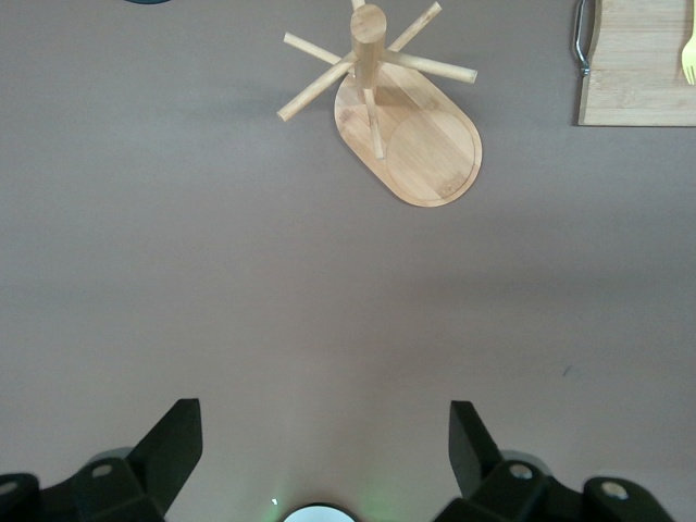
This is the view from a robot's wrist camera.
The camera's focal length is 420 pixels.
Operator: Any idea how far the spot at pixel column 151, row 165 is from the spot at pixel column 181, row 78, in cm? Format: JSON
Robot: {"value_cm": 12.4}
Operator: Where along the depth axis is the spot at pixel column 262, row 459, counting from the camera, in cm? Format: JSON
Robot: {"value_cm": 68.8}
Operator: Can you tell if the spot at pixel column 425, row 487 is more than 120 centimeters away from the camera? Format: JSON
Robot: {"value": false}
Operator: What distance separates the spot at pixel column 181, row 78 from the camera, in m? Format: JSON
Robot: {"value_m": 0.559}
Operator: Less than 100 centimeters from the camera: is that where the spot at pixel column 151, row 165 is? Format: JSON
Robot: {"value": true}
